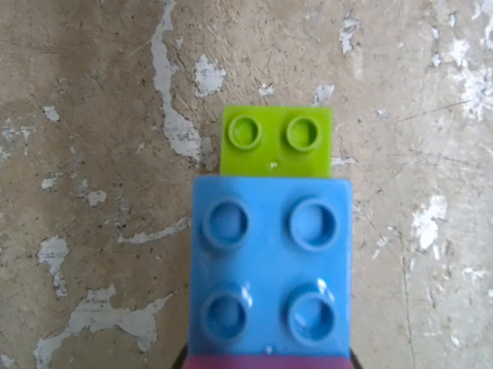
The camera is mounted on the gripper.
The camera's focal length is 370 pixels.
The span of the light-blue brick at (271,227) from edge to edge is 3.1 centimeters.
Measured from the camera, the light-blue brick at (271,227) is 7.2 centimeters away.
